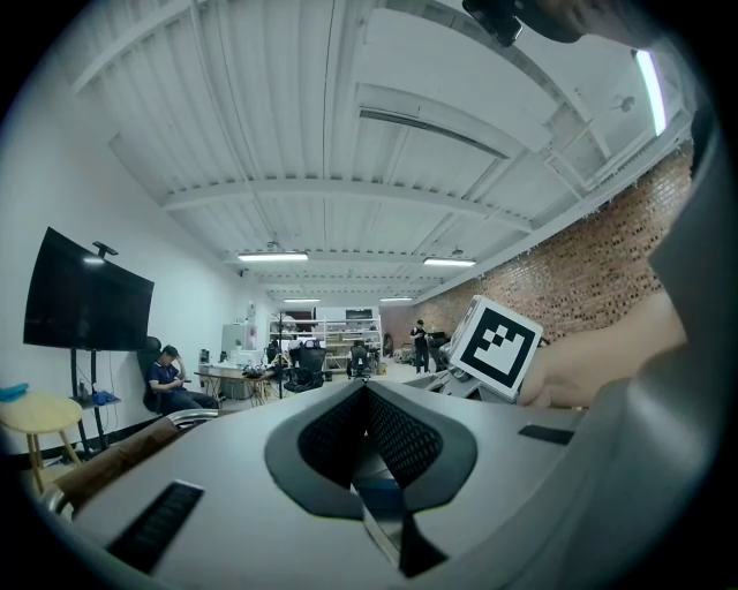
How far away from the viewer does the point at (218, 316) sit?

282cm

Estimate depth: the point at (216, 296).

276cm

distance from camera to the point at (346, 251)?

362cm

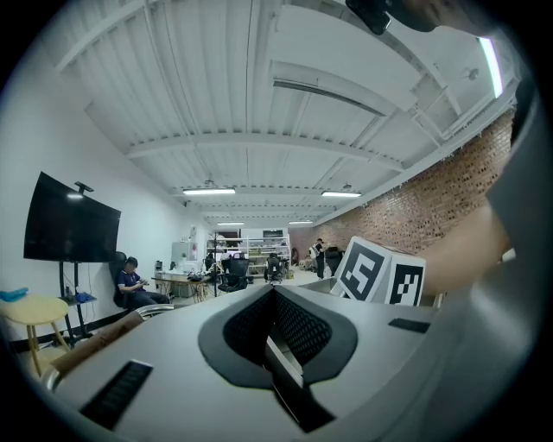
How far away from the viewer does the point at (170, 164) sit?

219cm

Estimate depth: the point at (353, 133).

181cm

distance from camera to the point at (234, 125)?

164cm

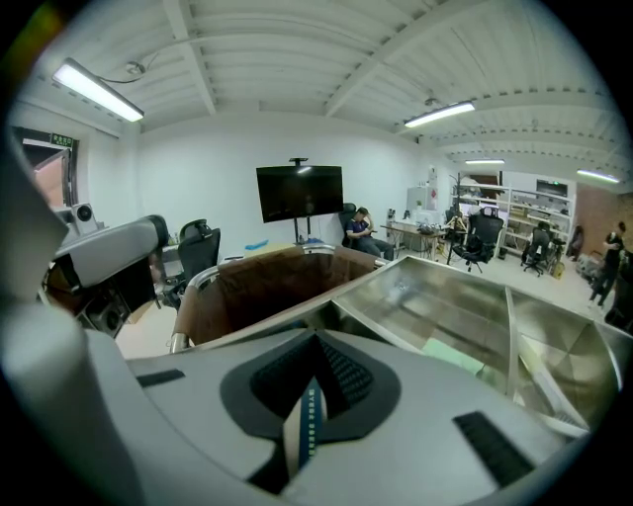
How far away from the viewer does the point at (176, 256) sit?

202cm

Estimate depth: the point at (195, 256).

109cm

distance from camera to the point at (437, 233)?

189cm

